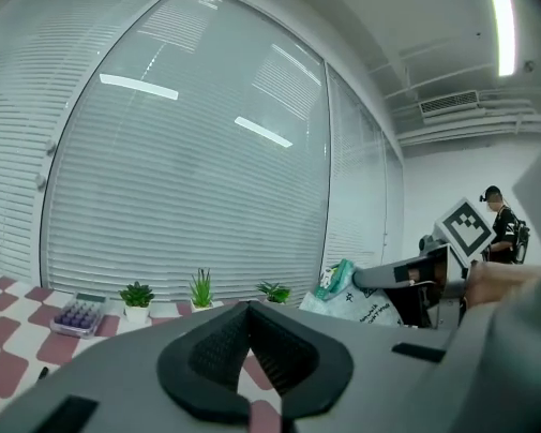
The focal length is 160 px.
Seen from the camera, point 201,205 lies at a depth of 47 cm.
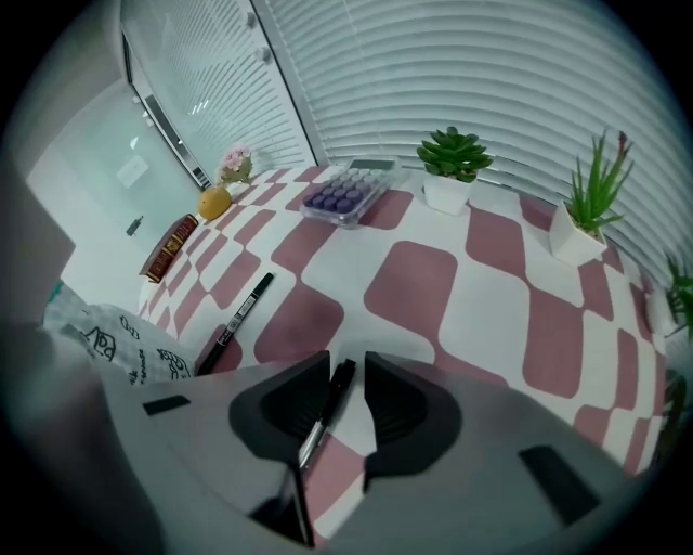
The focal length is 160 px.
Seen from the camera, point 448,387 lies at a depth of 6 cm.
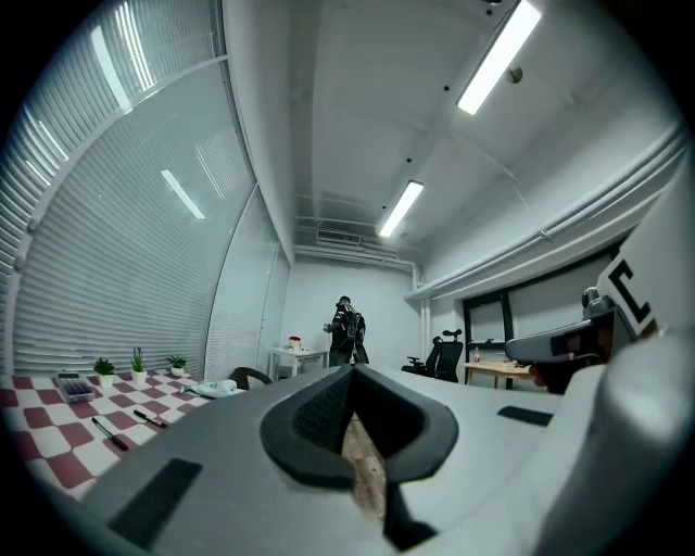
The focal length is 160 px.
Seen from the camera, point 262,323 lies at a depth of 195 cm.
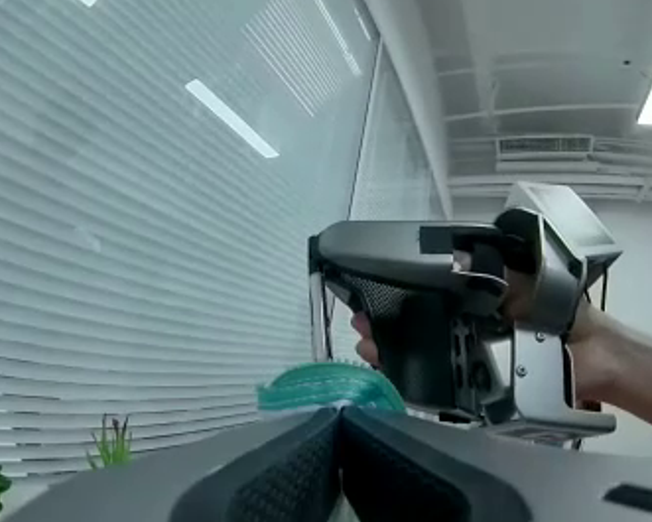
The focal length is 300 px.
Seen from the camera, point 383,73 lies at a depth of 121 cm.
